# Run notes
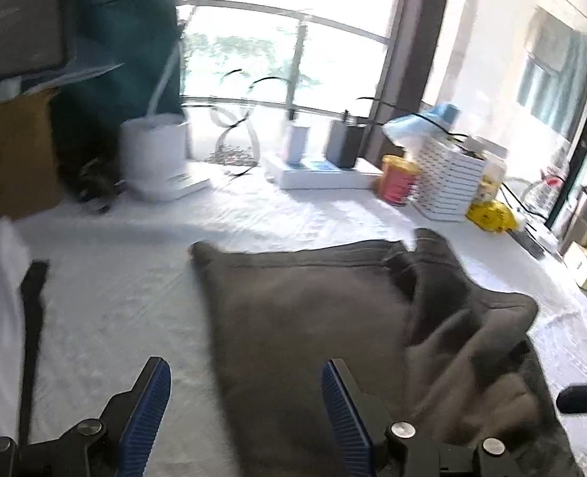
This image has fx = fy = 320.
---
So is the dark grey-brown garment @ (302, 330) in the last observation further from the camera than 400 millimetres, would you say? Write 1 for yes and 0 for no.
0
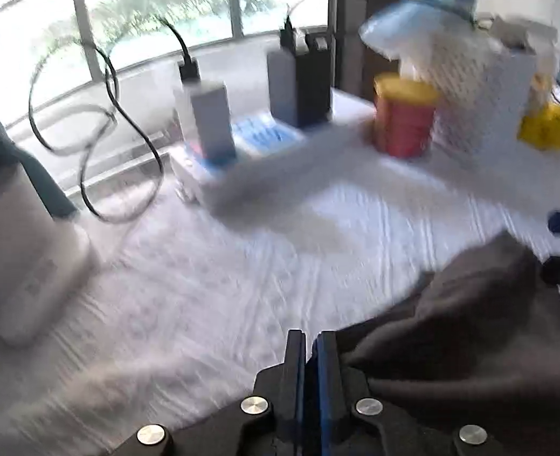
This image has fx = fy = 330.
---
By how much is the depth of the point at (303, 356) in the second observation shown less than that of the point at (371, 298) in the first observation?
164 millimetres.
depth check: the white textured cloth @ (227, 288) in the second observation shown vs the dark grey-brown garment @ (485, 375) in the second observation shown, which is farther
The white textured cloth.
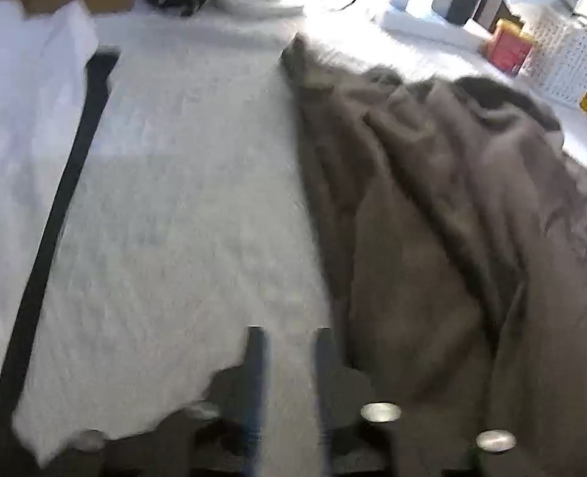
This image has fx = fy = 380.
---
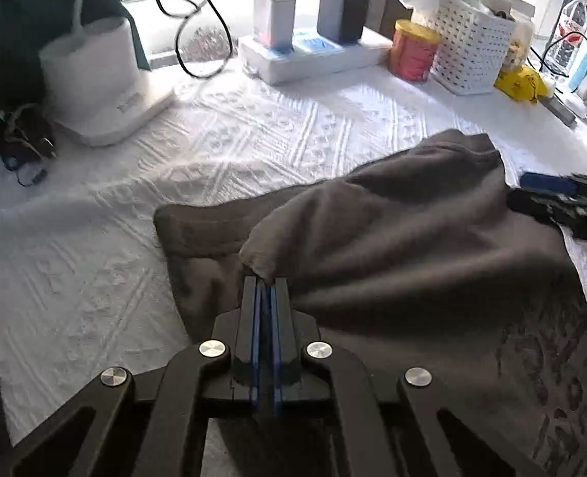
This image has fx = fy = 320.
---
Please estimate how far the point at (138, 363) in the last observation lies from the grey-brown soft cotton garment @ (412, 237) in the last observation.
154 millimetres.
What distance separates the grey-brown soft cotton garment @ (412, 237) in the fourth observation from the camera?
161 millimetres.
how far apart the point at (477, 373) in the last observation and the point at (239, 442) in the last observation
115 millimetres.
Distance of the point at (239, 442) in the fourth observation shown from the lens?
119 millimetres.
